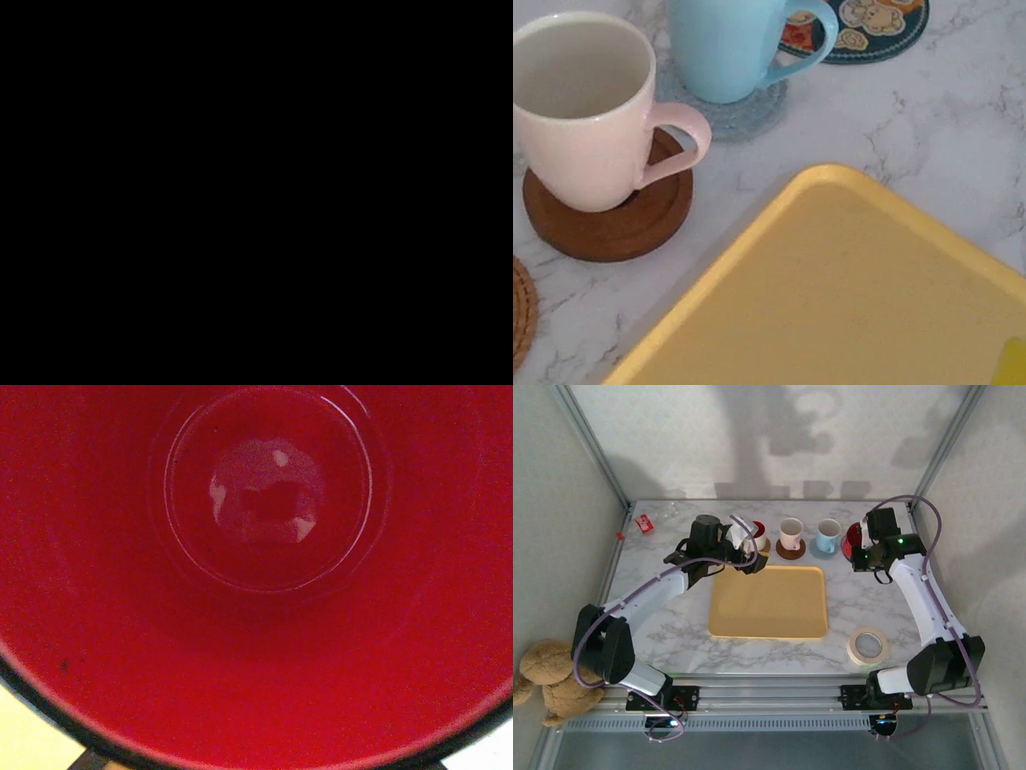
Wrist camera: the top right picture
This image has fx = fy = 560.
[request] Need to know how much deeper the grey coaster near (752, 114) is than the spot at pixel (701, 134).
[reply] Approximately 12.5 cm
[request] Need to know how much deeper the spot at pixel (939, 152) is than the spot at pixel (657, 245).
[reply] Approximately 8.2 cm
[request] Need to know how much deeper the spot at pixel (707, 232) is than the spot at pixel (608, 381).
[reply] Approximately 7.3 cm
[request] Need to know how much deeper the spot at pixel (858, 51) is than the spot at pixel (633, 364).
[reply] Approximately 17.2 cm
